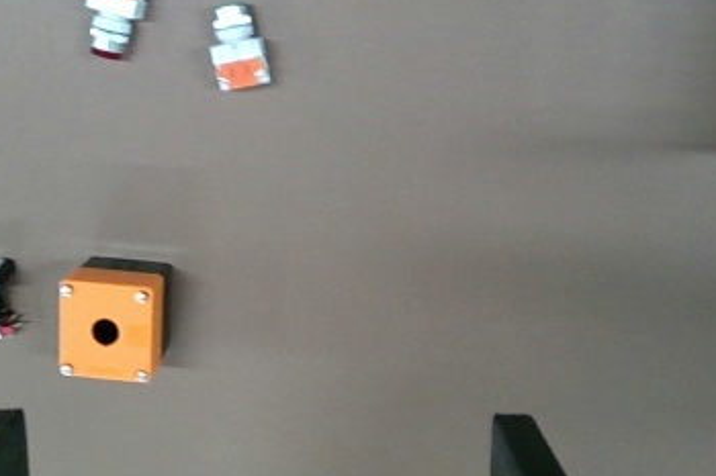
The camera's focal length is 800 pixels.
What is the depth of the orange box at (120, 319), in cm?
60.0
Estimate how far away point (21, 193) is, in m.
0.647
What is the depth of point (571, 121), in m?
0.606
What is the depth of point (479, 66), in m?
0.604
